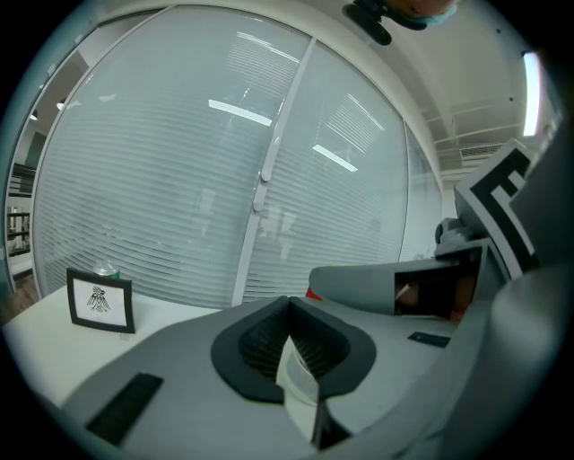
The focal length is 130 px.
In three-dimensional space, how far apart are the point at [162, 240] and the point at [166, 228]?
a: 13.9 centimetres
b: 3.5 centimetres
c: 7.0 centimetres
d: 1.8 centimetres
b: 3.5 centimetres
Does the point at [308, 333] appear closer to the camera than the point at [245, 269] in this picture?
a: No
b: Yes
b: Yes
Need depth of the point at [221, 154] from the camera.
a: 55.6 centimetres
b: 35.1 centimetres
b: 35.1 centimetres
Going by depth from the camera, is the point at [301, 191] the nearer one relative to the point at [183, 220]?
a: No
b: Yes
a: No
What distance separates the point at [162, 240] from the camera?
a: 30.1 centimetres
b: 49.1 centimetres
a: 30.1 centimetres
